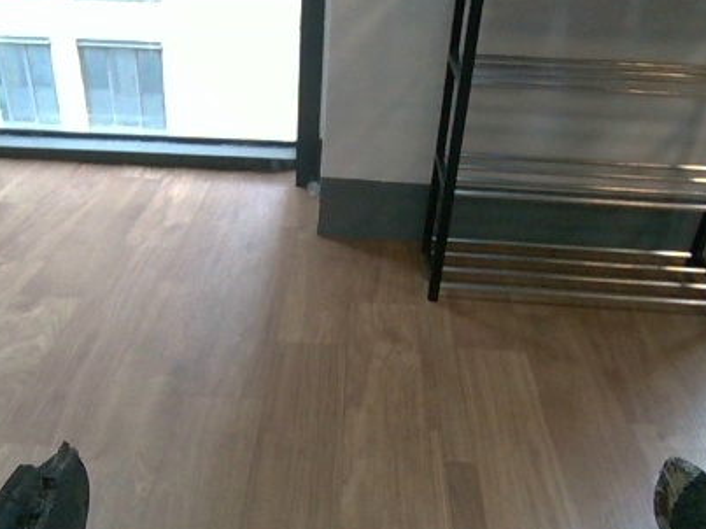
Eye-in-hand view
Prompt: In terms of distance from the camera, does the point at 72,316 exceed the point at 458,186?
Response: No

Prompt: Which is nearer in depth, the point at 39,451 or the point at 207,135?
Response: The point at 39,451

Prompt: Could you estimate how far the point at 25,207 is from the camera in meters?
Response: 1.38 m

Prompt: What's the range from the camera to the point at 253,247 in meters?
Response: 1.26 m

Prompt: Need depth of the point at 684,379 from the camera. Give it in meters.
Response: 0.97 m

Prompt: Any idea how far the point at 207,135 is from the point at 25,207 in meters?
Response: 0.51 m

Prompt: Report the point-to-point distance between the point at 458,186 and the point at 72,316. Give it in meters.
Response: 0.66 m

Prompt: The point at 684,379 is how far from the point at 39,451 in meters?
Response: 0.84 m

